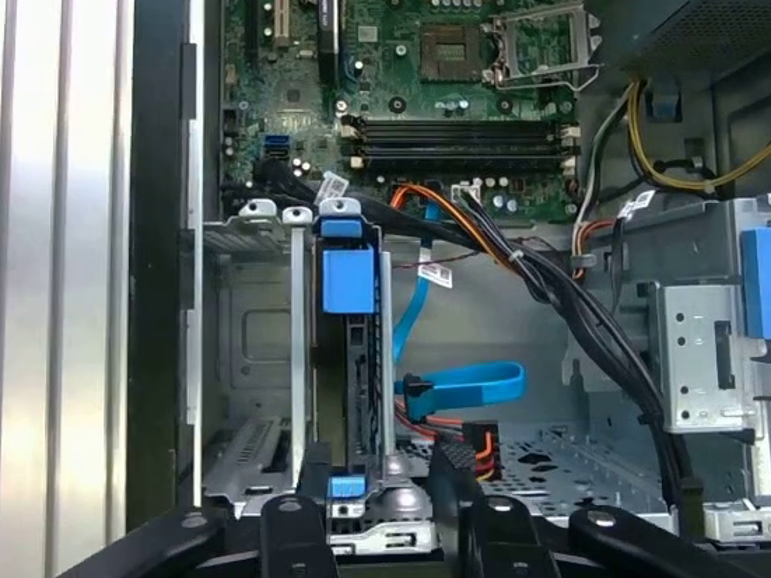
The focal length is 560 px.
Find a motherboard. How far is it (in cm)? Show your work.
Location: (406, 48)
Opposite edges: (224, 63), (589, 68)
Size in pixels = sqrt((589 - 224)**2 + (68 - 63)**2) = 365 px
Actual size ~ 24.4 cm
Distance = focal length * actual size / size in pixels = 560 * 24.4 / 365 = 37.4 cm
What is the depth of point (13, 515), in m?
0.37
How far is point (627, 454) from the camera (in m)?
0.33
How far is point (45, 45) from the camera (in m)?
0.40
